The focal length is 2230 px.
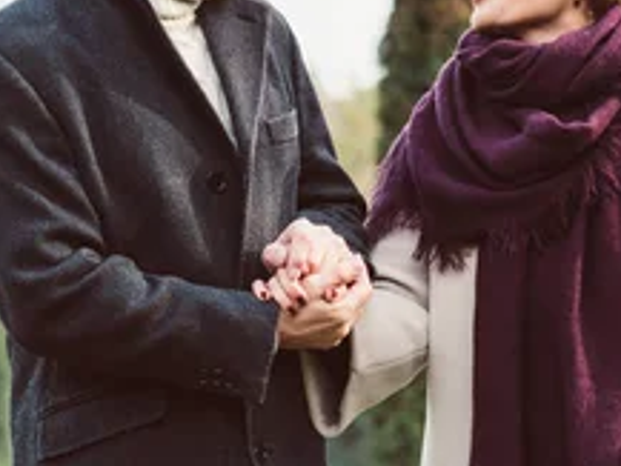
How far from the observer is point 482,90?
11.3 ft

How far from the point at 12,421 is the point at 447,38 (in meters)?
6.65

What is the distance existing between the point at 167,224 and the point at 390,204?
411 millimetres

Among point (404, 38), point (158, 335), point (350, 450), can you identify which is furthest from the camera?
point (350, 450)

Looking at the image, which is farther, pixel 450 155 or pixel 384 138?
pixel 384 138

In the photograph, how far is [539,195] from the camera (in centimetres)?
335

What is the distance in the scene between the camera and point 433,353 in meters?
3.45

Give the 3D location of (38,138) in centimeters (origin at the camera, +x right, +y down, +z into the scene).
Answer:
(-40, -14, 324)

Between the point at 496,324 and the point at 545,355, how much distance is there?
90mm

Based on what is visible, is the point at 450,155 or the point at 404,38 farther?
the point at 404,38

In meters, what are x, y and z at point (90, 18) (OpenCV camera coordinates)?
(-0.34, -0.33, 3.38)

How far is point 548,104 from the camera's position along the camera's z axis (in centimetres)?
338

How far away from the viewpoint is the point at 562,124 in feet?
10.9

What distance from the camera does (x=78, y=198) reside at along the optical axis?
3229 millimetres

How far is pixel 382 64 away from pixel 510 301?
6.72 meters

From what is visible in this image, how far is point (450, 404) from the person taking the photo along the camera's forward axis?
11.3 ft

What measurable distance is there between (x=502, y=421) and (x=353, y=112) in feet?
65.8

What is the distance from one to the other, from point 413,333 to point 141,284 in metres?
0.49

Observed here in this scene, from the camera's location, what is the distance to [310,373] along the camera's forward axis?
11.4 feet

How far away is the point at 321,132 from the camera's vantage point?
3.66m

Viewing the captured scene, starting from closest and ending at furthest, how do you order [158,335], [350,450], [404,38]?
1. [158,335]
2. [404,38]
3. [350,450]

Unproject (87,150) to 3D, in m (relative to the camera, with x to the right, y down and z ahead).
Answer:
(-0.33, -0.12, 3.28)
